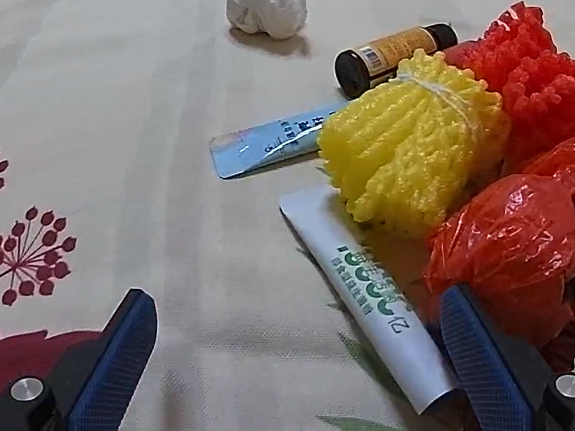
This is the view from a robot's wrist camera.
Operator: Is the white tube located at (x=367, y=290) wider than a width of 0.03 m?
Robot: No
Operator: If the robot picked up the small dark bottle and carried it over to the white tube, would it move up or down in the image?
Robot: Down
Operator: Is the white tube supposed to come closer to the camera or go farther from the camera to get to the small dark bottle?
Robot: Farther
